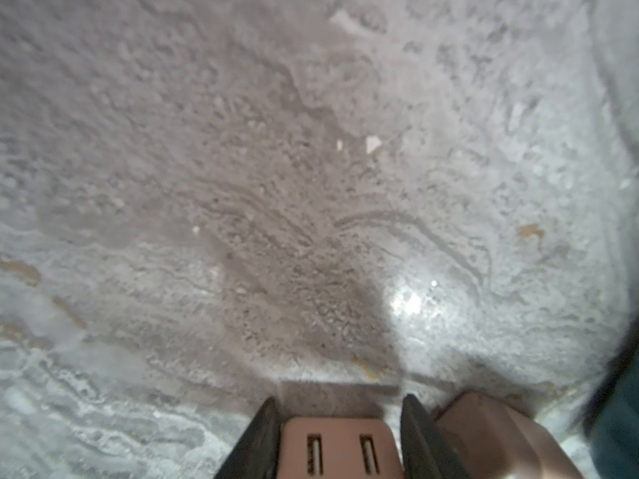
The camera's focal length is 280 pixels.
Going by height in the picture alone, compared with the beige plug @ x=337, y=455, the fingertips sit higher.
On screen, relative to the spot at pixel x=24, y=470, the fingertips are higher.
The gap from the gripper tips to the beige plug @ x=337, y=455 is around 1.6 cm.
